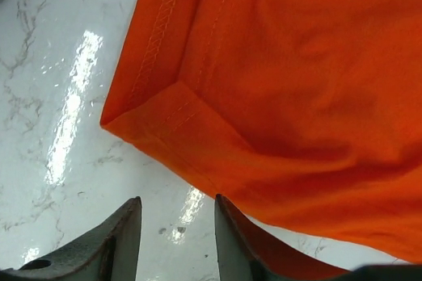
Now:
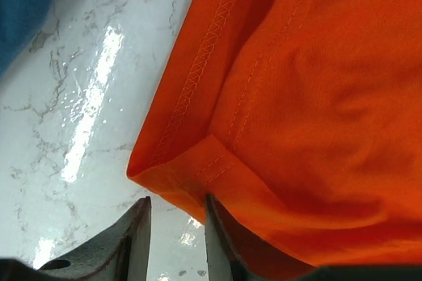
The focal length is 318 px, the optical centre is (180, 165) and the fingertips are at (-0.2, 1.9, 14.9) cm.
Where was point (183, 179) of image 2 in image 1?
[154, 124]
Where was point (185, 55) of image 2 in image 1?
[151, 3]
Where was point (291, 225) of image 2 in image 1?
[263, 172]
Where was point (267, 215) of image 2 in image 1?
[238, 162]
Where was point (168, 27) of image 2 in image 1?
out of view
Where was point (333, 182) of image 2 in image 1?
[301, 127]
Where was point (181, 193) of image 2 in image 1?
[153, 140]
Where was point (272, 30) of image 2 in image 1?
out of view
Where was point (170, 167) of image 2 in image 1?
[141, 112]
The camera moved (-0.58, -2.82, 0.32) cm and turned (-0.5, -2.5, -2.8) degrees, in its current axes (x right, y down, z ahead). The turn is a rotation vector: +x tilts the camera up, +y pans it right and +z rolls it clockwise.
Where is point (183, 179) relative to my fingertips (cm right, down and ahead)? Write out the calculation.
Match in image 1: (154, 124)
Lens distortion: small
Corrected for the turn = (154, 124) rotated by (0.5, 2.5, 2.8) degrees = (170, 120)
Disparity in y = 120 - 179 = -59 px
Pixels from centre = 120 - 165 = -45 px
Depth = (focal length * move down - pixels from centre * move ahead) / disparity = (318 * (-2.82) - (-45) * 0.32) / (-59) = (-896.76 - (-14.4)) / (-59) = -882.36 / (-59) = 15.0 cm
Right of the camera = (x - centre x) * depth / focal length = (183 - 180) * 15.0 / 318 = 0.1 cm
Down from the camera = (y - centre y) * depth / focal length = (179 - 165) * 15.0 / 318 = 0.7 cm
Offset = (right, down, depth) - fingertips = (0.1, 0.7, 15.0) - (-0.2, 1.9, 14.9) = (0.3, -1.2, 0.1) cm
Between the fingers? maybe
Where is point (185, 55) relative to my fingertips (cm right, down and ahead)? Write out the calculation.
Match in image 1: (151, 3)
Lens distortion: small
Corrected for the turn = (151, 3) rotated by (0.5, 2.5, 2.8) degrees = (173, -1)
Disparity in y = -1 - 55 = -56 px
Pixels from centre = -1 - 165 = -166 px
Depth = (focal length * move down - pixels from centre * move ahead) / disparity = (318 * (-2.82) - (-166) * 0.32) / (-56) = (-896.76 - (-53.12)) / (-56) = -843.64 / (-56) = 15.1 cm
Right of the camera = (x - centre x) * depth / focal length = (185 - 180) * 15.1 / 318 = 0.2 cm
Down from the camera = (y - centre y) * depth / focal length = (55 - 165) * 15.1 / 318 = -5.2 cm
Offset = (right, down, depth) - fingertips = (0.2, -5.2, 15.1) - (-0.2, 1.9, 14.9) = (0.4, -7.1, 0.2) cm
Between the fingers? no
